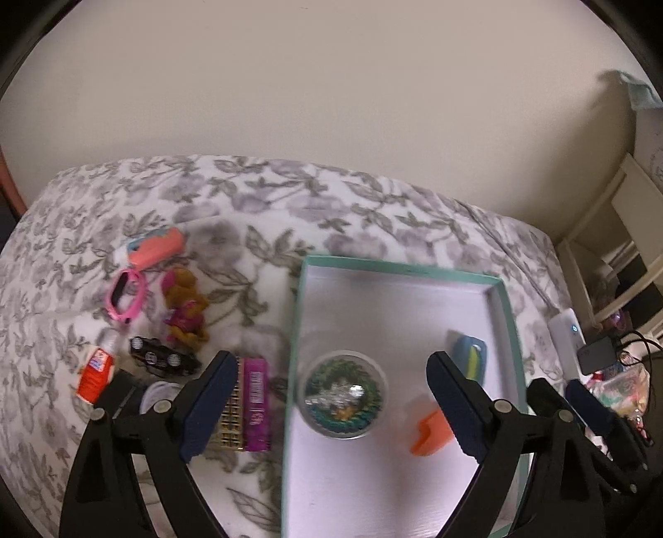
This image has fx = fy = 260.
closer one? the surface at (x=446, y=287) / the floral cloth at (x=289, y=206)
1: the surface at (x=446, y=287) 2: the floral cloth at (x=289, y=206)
1
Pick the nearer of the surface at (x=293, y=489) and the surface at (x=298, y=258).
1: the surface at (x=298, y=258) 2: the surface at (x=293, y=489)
2
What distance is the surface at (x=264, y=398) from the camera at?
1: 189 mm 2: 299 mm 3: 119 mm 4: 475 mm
1
